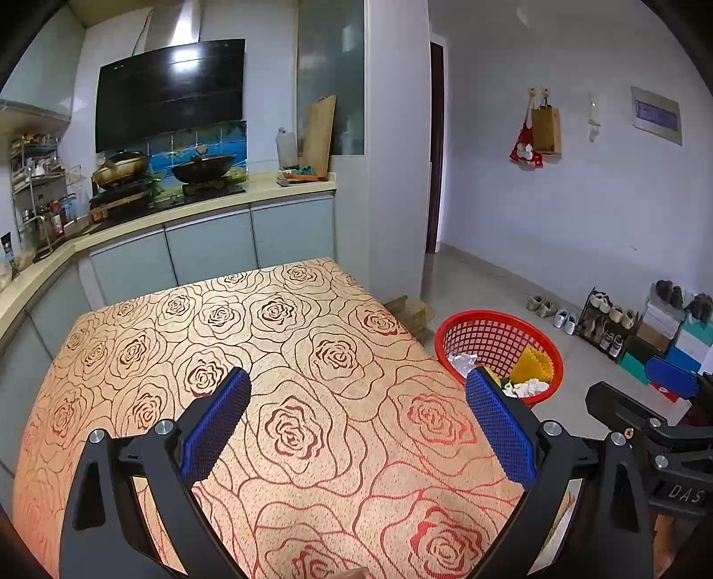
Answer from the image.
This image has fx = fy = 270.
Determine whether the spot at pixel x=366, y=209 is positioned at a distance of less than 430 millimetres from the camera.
no
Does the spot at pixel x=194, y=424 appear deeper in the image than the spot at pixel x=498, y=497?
no
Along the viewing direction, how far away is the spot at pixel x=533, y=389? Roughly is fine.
~299 millimetres
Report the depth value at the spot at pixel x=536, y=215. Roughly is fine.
~1623 millimetres
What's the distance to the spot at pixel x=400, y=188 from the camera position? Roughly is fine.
~1020 millimetres
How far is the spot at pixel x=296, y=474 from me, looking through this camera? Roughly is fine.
~204 millimetres
